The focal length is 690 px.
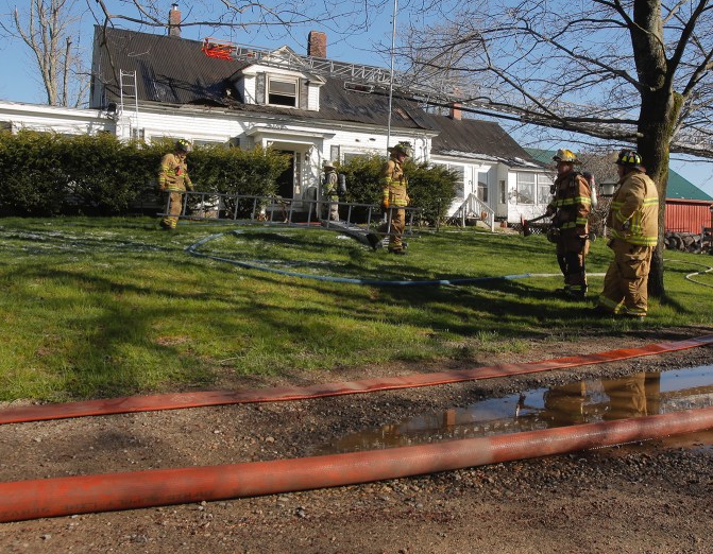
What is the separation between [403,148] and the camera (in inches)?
463

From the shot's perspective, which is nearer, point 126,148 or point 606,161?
point 126,148

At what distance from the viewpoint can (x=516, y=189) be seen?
33.0 m

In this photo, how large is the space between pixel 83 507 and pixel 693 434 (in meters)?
3.57

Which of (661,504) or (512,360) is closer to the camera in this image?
(661,504)

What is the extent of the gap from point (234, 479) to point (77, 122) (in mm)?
21681

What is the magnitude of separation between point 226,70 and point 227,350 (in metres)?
22.6

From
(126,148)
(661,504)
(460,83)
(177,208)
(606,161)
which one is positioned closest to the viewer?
(661,504)

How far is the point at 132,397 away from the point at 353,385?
1531 millimetres

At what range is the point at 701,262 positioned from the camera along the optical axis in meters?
17.8

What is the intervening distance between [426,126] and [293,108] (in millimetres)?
6260

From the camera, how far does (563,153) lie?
30.7ft

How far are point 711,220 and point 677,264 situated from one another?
112 ft

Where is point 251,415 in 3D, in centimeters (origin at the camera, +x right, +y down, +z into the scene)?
(-67, 88, 437)

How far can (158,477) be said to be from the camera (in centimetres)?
309

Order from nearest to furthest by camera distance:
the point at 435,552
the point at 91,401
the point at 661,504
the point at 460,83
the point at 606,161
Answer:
the point at 435,552
the point at 661,504
the point at 91,401
the point at 460,83
the point at 606,161

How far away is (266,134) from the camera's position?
23639mm

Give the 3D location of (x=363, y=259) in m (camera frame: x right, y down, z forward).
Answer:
(0.12, -0.28, 10.91)

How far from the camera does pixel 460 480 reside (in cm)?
351

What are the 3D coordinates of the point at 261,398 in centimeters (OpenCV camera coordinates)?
(-63, 81, 460)

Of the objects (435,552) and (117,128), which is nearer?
(435,552)

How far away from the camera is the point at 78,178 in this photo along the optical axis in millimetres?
17903

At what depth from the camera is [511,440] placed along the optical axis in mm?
3727
